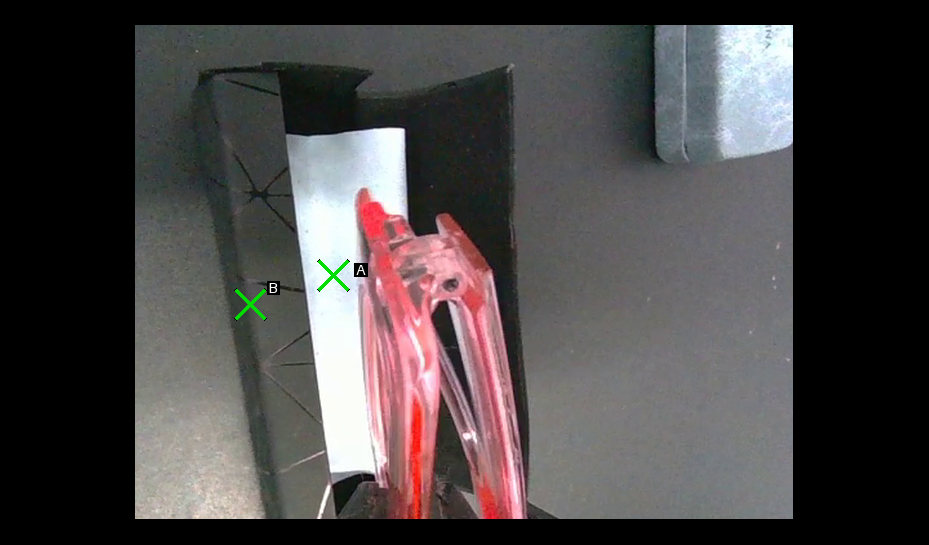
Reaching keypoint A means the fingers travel 0.03 metres to the left, 0.01 metres up and 0.11 metres forward.
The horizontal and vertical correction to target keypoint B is 0.05 metres to the left and 0.01 metres up.
